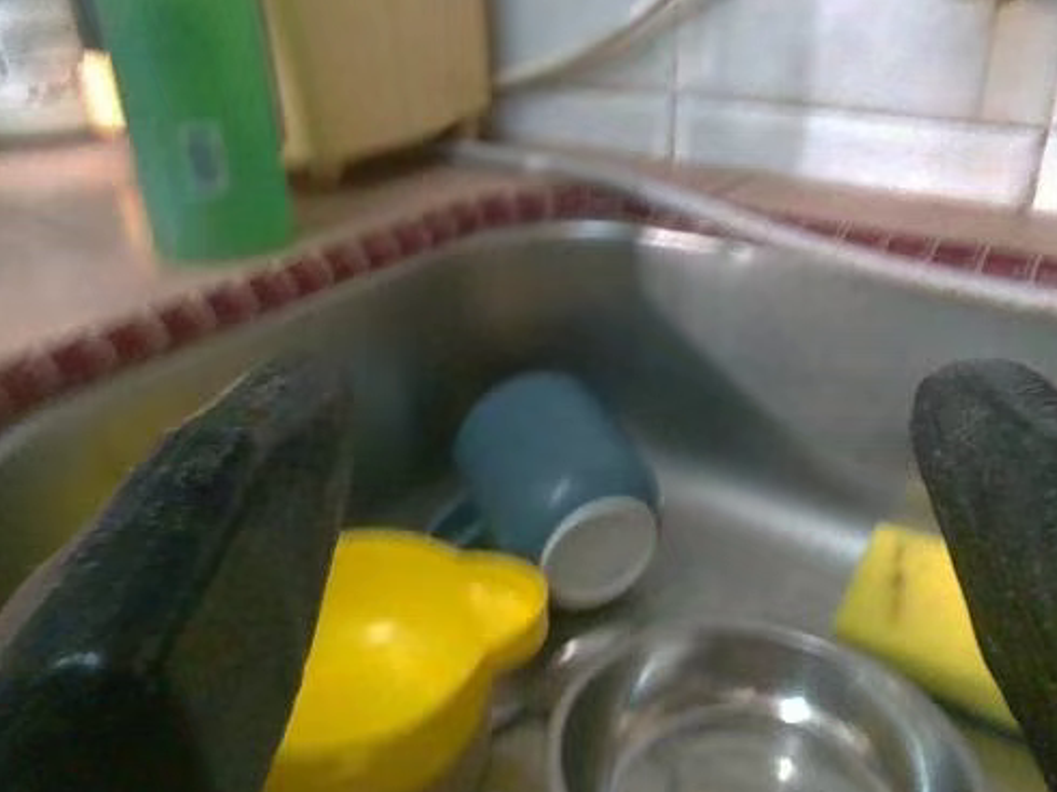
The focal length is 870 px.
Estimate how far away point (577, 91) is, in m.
0.532
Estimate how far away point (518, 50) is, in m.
0.548
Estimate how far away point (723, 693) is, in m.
0.352
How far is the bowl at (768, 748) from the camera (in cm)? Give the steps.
Actual size ≈ 14.6 cm
Edges: (548, 748), (967, 748)
Apparent size = 967 - 548 = 419 px
Distance = focal length * actual size / apparent size = 870 * 14.6 / 419 = 30.3 cm
